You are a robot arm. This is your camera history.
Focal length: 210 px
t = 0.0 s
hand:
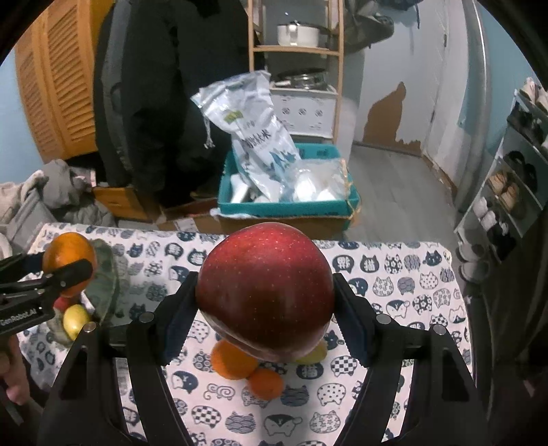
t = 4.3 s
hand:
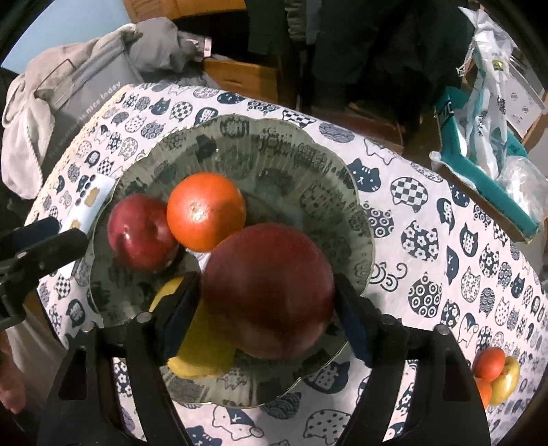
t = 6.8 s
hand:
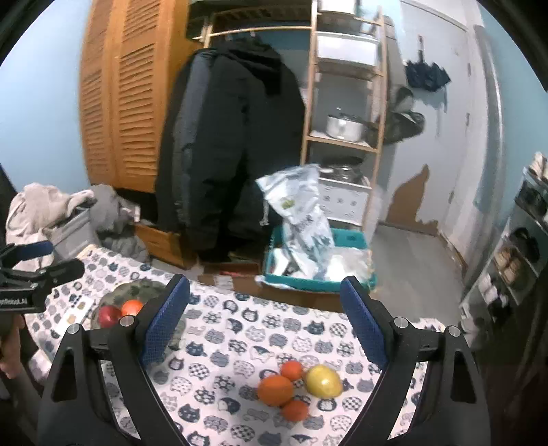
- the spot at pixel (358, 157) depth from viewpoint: 0.884 metres.
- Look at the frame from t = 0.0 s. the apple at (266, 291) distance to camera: 0.077 metres.
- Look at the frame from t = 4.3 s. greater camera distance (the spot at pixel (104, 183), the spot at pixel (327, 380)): The spot at pixel (104, 183).
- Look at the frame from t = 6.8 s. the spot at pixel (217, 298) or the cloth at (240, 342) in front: The cloth at (240, 342).
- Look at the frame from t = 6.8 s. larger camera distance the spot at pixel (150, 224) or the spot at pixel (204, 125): The spot at pixel (150, 224).
